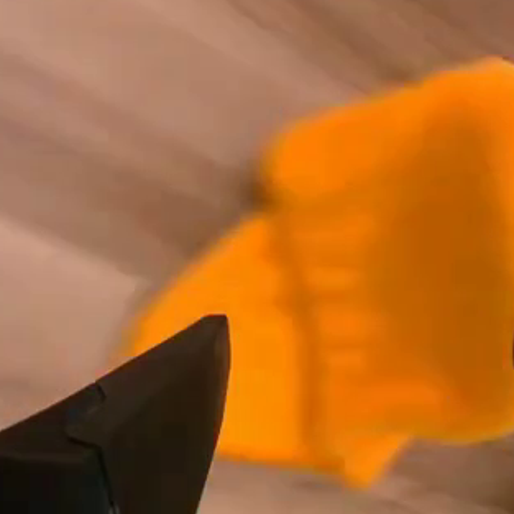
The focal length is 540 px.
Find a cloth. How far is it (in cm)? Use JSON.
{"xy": [480, 201], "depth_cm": 16.3}
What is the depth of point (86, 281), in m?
0.193
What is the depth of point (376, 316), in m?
0.184
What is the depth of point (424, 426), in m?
0.176
